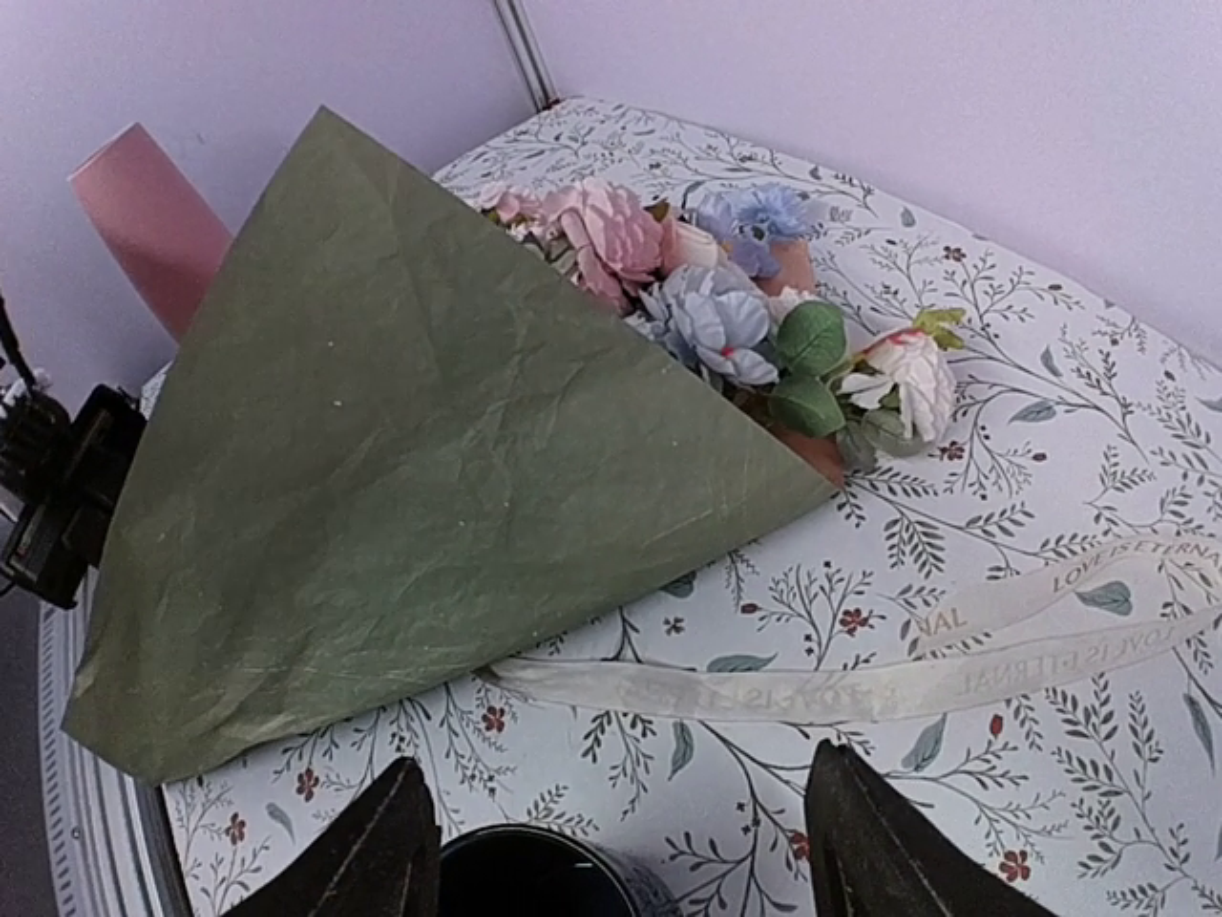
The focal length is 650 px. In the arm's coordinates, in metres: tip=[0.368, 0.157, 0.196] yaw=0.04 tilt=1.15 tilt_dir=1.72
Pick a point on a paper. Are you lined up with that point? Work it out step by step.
Paper: at (413, 463)
Where the gripper would land if it went straight down: (739, 857)
Error right in the picture ≈ -0.094 m
Error up in the picture ≈ 0.133 m
Picture right, in the arm's axes = (cos(yaw), sin(yaw)) = (cos(0.04), sin(0.04)) = (0.999, 0.040)
Picture up, in the arm's axes = (-sin(yaw), cos(yaw)) = (-0.040, 0.999)
Move = error right · picture right + error up · picture up = -0.094 · (0.999, 0.040) + 0.133 · (-0.040, 0.999) = (-0.099, 0.129) m
Goal = tip + move = (0.368, 0.157) + (-0.099, 0.129) = (0.269, 0.286) m
Length of the move = √((-0.099)² + 0.129²) = 0.163 m
Lined up (within 0.02 m)? 0.163 ≥ 0.02, so no
